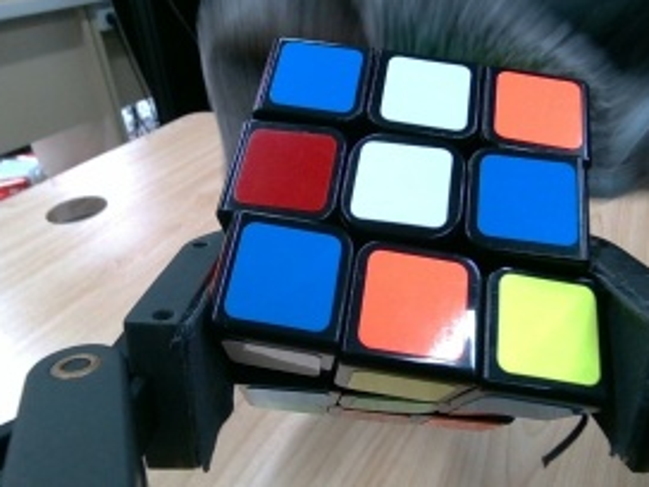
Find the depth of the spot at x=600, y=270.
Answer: 80 mm
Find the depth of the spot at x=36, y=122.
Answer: 1614 mm
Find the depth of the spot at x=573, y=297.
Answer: 77 mm
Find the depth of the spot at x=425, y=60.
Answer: 94 mm
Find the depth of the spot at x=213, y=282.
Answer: 80 mm
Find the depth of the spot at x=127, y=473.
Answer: 52 mm
